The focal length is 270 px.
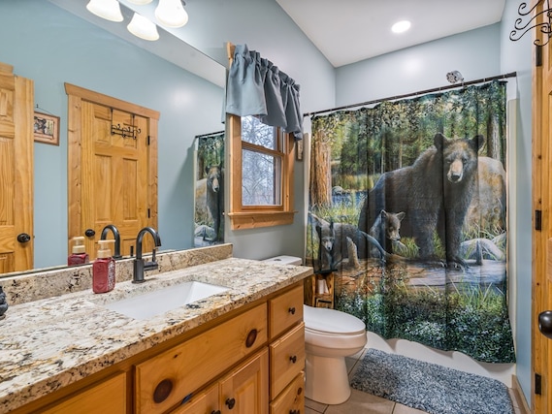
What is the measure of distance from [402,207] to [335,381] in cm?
126

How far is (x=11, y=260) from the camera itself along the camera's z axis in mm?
856

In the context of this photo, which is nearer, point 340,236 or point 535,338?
point 535,338

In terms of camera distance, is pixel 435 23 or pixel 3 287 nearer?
pixel 3 287

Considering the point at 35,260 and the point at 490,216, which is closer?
the point at 35,260

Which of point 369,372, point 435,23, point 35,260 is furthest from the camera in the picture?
point 435,23

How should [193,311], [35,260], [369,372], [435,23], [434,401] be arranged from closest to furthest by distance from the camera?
1. [193,311]
2. [35,260]
3. [434,401]
4. [369,372]
5. [435,23]

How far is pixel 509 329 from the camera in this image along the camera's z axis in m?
1.68

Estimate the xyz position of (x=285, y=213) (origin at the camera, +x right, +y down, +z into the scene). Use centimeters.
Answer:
(8, 5, 213)

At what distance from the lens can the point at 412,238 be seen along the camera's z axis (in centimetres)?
197

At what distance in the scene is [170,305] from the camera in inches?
42.1

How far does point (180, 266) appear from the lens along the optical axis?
1.31m

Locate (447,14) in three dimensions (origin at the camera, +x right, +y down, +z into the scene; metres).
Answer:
(1.39, -1.56, 2.18)

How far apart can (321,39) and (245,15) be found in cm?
103

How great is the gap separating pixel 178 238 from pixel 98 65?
80 cm

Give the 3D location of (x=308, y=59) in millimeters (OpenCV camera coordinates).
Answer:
(305, -1359, 2482)

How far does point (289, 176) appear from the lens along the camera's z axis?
217 cm

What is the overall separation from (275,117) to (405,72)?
1699 mm

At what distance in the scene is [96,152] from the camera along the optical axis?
1026 millimetres

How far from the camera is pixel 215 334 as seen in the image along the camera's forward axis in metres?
0.79

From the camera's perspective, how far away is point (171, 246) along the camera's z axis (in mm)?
1323

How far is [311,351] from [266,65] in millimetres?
1802

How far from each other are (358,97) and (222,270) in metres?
2.48
